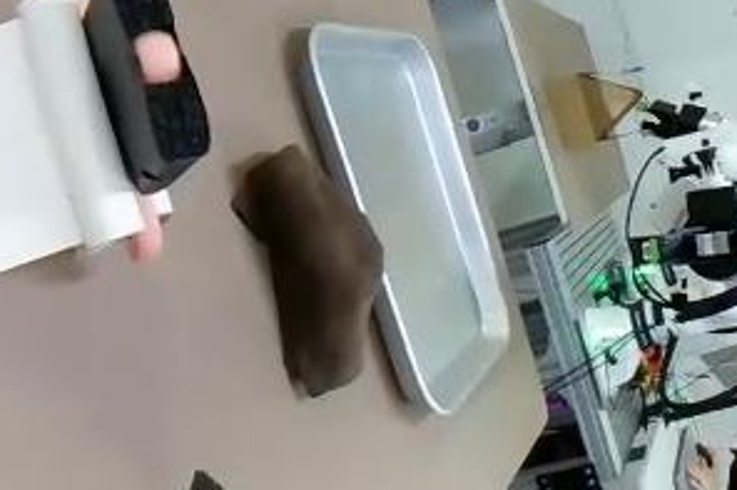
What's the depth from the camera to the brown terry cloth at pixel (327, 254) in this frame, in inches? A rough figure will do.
24 in
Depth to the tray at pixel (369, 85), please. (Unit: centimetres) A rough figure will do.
87 cm
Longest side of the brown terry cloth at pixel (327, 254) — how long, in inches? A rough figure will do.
7 in
